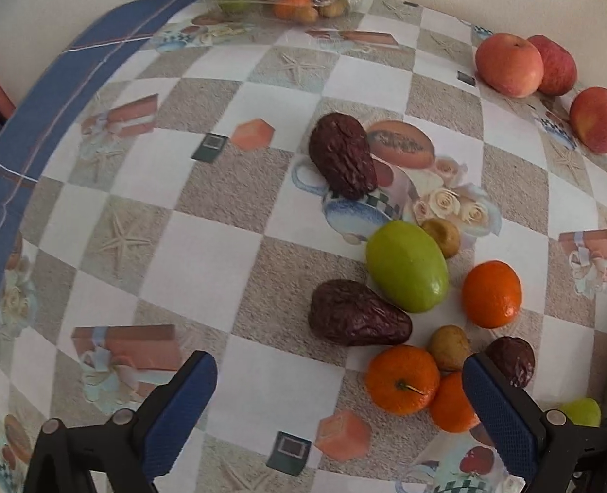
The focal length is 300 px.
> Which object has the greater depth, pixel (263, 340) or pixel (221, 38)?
Pixel (221, 38).
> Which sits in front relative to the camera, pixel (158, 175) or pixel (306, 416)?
Pixel (306, 416).
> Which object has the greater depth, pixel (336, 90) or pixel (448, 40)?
Pixel (448, 40).
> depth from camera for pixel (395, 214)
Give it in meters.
0.181 m.
